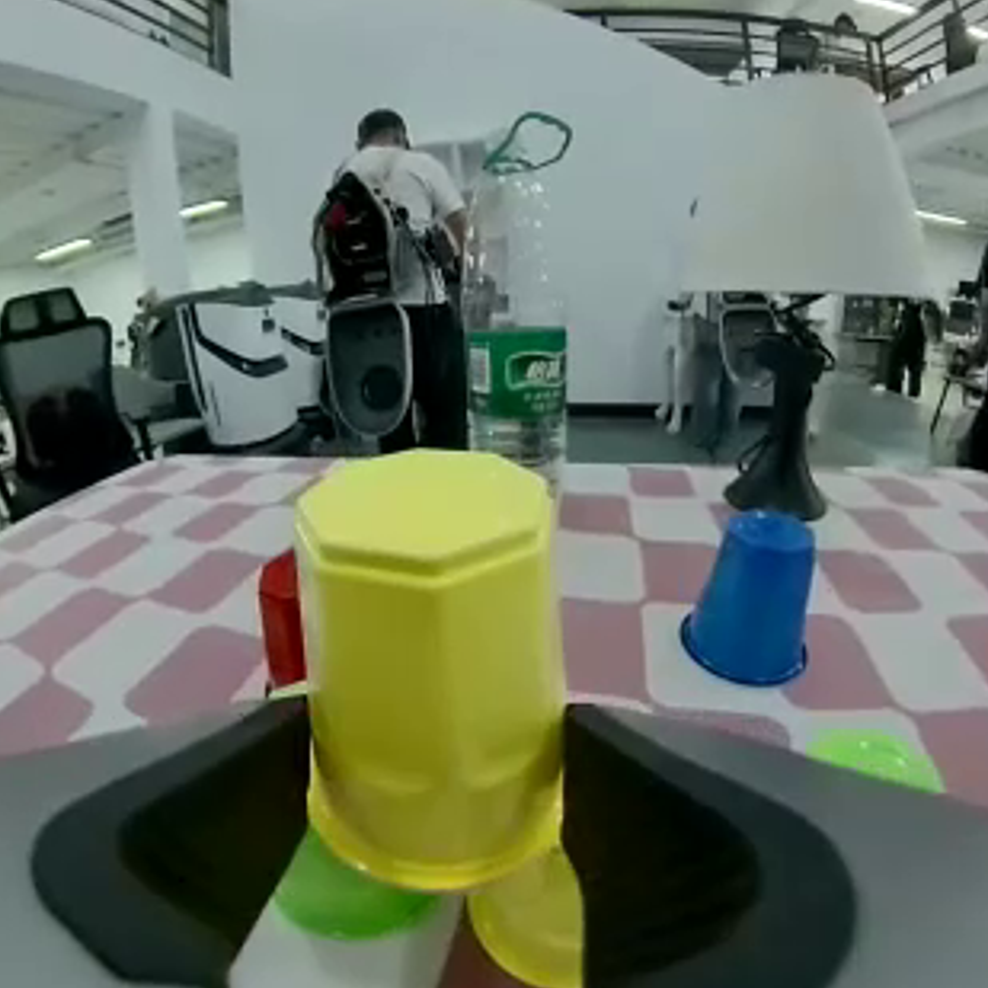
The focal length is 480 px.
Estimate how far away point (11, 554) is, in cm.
38.1
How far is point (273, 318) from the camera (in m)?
2.41
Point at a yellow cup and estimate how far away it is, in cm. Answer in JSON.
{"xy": [423, 551], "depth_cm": 7.0}
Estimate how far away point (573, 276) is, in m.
2.75
